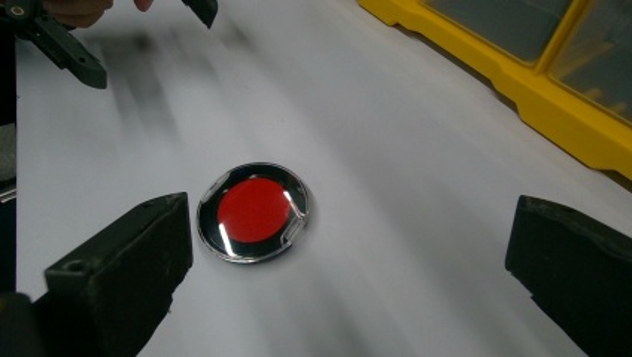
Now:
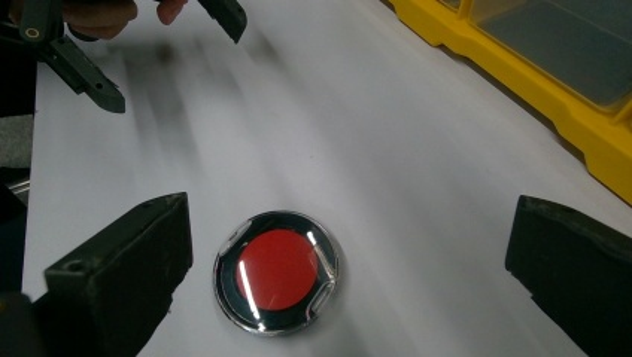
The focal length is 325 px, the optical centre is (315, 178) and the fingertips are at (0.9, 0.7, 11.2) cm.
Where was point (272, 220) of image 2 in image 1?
[248, 171]
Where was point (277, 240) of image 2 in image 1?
[253, 186]
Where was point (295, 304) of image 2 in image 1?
[270, 236]
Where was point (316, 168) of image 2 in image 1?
[288, 130]
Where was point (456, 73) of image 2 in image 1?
[410, 48]
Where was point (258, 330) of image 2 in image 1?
[237, 258]
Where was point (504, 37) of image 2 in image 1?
[447, 11]
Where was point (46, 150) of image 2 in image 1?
[31, 132]
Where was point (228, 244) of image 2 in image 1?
[209, 193]
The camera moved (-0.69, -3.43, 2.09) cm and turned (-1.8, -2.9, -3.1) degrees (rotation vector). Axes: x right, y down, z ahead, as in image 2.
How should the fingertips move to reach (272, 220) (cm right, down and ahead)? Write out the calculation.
In image 1: (248, 171)
Lens distortion: small
Corrected for the turn = (248, 171) rotated by (1.8, 2.9, 3.1) degrees = (266, 158)
Parallax in y = 158 - 220 = -62 px
Pixels from centre = 158 - 178 = -20 px
Depth = (focal length * move down - pixels from centre * move ahead) / parallax = (325 * (-3.43) - (-20) * 2.09) / (-62) = (-1114.75 - (-41.8)) / (-62) = -1072.95 / (-62) = 17.3 cm
Right of the camera = (x - centre x) * depth / focal length = (272 - 315) * 17.3 / 325 = -2.3 cm
Down from the camera = (y - centre y) * depth / focal length = (220 - 178) * 17.3 / 325 = 2.2 cm
From the fingertips = (right, down, depth) - fingertips = (-2.3, 2.2, 17.3) - (0.9, 0.7, 11.2) = (-3.2, 1.5, 6.1) cm
Would the fingertips close on that exact spot? no
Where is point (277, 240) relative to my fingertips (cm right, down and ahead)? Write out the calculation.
In image 1: (253, 186)
Lens distortion: small
Corrected for the turn = (253, 186) rotated by (1.8, 2.9, 3.1) degrees = (270, 173)
Parallax in y = 173 - 240 = -67 px
Pixels from centre = 173 - 178 = -5 px
Depth = (focal length * move down - pixels from centre * move ahead) / parallax = (325 * (-3.43) - (-5) * 2.09) / (-67) = (-1114.75 - (-10.45)) / (-67) = -1104.3 / (-67) = 16.5 cm
Right of the camera = (x - centre x) * depth / focal length = (277 - 315) * 16.5 / 325 = -1.9 cm
Down from the camera = (y - centre y) * depth / focal length = (240 - 178) * 16.5 / 325 = 3.1 cm
From the fingertips = (right, down, depth) - fingertips = (-1.9, 3.1, 16.5) - (0.9, 0.7, 11.2) = (-2.8, 2.4, 5.3) cm
Would the fingertips close on that exact spot? no
